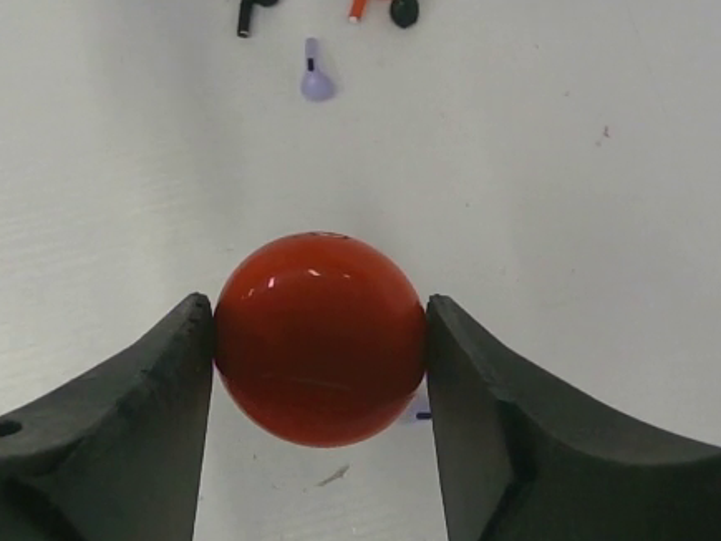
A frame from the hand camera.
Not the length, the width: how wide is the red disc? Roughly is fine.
Something like 4 cm.

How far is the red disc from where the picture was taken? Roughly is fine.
Around 13 cm.

